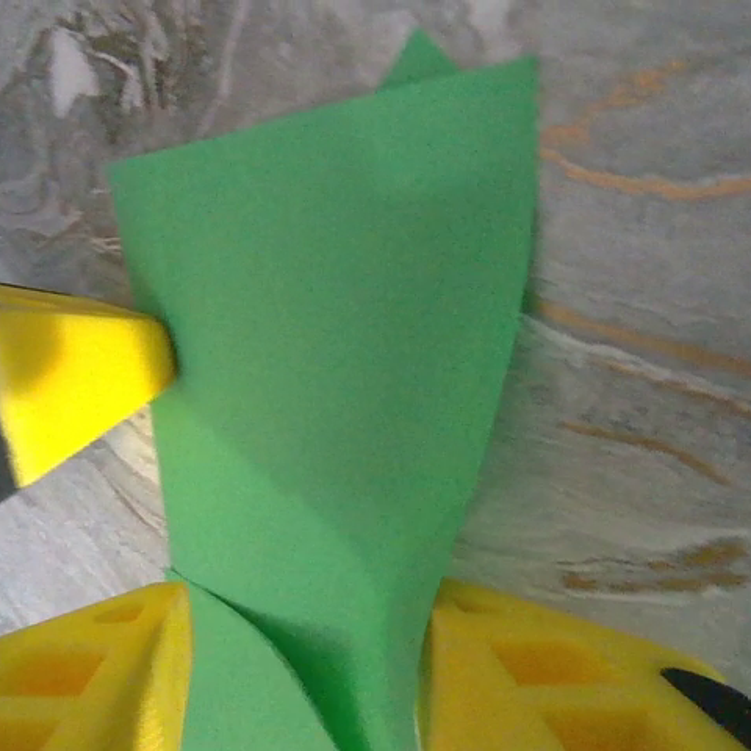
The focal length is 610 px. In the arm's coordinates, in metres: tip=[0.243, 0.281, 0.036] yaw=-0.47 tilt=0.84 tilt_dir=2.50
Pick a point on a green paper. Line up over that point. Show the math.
Green paper: pixel (329, 257)
Where the gripper would land: (375, 559)
Error right in the picture ≈ -0.010 m
Error up in the picture ≈ 0.050 m
Picture right, in the arm's axes = (cos(yaw), sin(yaw)) = (cos(-0.47), sin(-0.47)) = (0.892, -0.453)
Picture up, in the arm's axes = (-sin(yaw), cos(yaw)) = (0.453, 0.892)
Move = error right * picture right + error up * picture up = -0.010 * (0.892, -0.453) + 0.050 * (0.453, 0.892) = (0.014, 0.049) m
Goal = tip + move = (0.243, 0.281) + (0.014, 0.049) = (0.257, 0.330) m
Distance to move = sqrt(0.014^2 + 0.049^2) = 0.051 m
Lined up before the move (within 0.02 m)? 0.051 >= 0.02, so no
